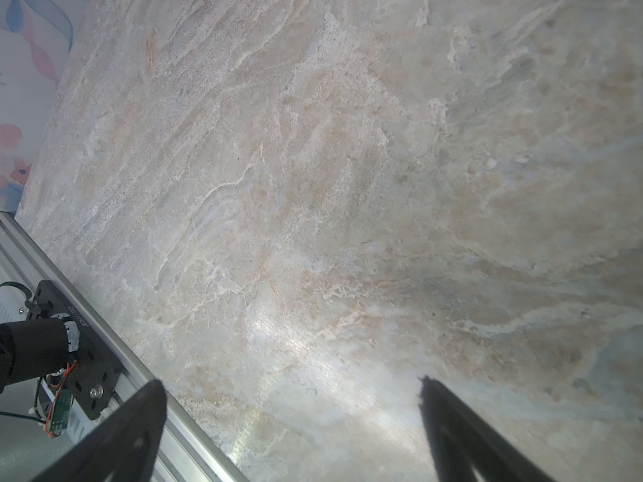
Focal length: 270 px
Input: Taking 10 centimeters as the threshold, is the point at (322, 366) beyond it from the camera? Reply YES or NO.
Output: YES
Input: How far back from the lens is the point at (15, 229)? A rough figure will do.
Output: 40 centimeters
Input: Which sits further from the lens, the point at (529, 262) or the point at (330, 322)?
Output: The point at (330, 322)
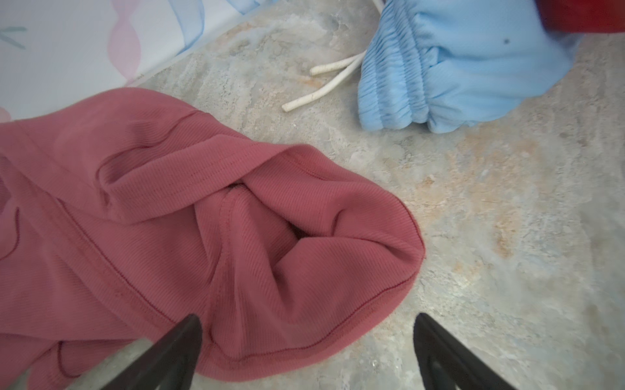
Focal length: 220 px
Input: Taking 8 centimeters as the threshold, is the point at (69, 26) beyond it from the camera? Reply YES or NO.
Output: YES
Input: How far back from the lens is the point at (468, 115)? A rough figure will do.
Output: 14 centimeters
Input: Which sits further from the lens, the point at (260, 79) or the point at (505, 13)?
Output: The point at (260, 79)
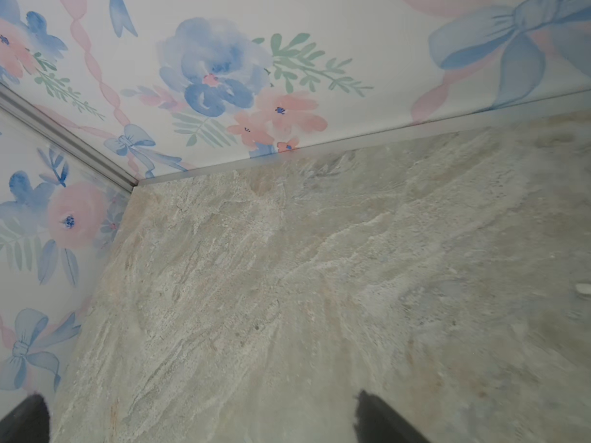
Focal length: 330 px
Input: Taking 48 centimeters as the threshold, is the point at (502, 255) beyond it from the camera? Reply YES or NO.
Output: NO
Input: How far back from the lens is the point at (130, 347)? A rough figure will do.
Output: 47 centimeters
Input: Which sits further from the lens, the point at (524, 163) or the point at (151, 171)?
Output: The point at (151, 171)
